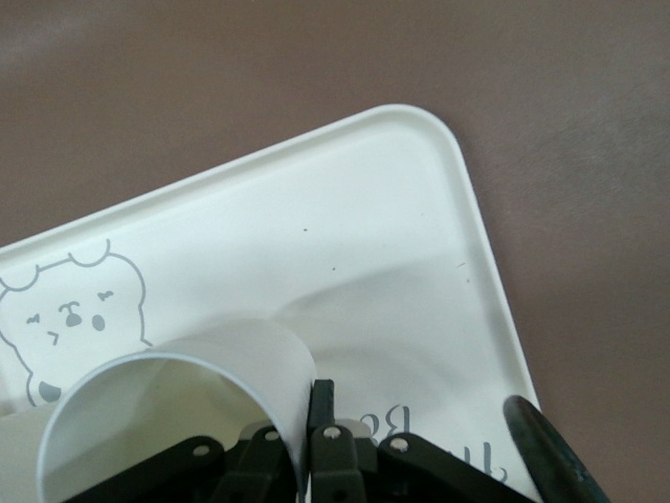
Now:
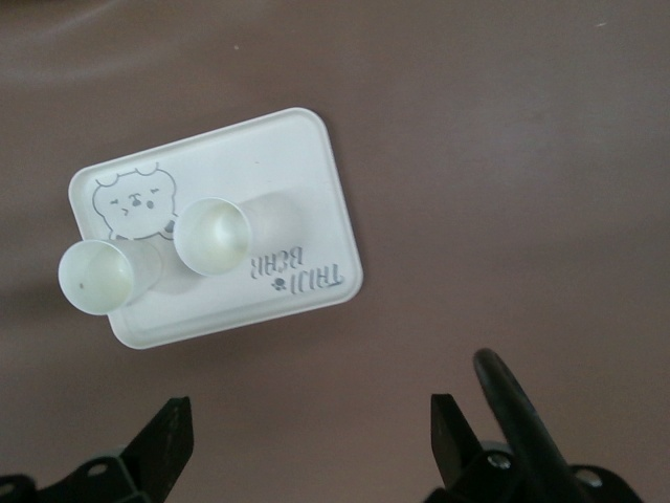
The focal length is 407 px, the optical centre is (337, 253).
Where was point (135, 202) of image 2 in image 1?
[71, 319]
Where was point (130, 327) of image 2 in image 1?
out of view
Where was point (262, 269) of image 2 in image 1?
hidden
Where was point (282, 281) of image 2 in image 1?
hidden
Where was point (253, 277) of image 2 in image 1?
hidden
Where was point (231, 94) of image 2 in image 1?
[247, 92]
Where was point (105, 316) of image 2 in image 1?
out of view
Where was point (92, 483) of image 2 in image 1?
on the gripper
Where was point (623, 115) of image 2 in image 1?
out of view
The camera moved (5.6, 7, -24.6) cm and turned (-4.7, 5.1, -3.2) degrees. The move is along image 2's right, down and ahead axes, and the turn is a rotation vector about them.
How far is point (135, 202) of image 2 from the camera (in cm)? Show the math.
Match in image 1: (71, 319)
Lens distortion: small
With the camera's turn undone = (71, 319) rotated by (4.7, -5.1, 3.2) degrees = (16, 272)
Parallax in x = 16 - 135 = -119 px
Pixels from centre = 16 - 337 = -321 px
Depth = (focal length × move right - pixels from centre × move ahead) / parallax = (407 × 5.6 - (-321) × (-24.6)) / (-119) = (2279.2 - 7896.6) / (-119) = -5617.4 / (-119) = 47.2 cm
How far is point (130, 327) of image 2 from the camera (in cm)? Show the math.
Match in image 1: out of view, so can't triangulate
Depth by eye ≈ 49.3 cm
